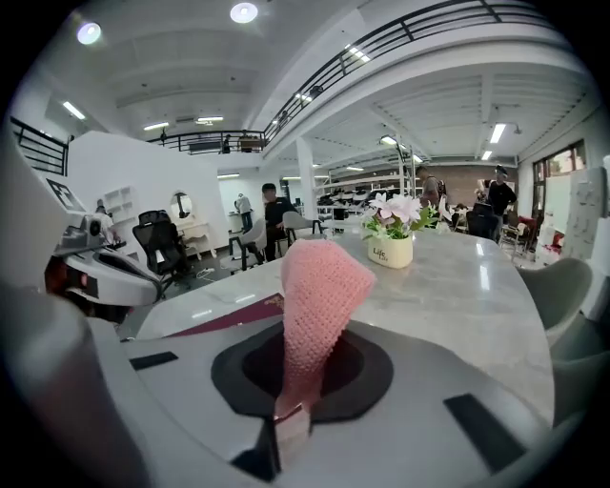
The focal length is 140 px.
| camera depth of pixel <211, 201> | 288cm |
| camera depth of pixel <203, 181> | 273cm |
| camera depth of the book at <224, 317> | 18cm |
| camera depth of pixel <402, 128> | 257cm |
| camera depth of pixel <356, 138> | 343cm |
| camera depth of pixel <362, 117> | 236cm |
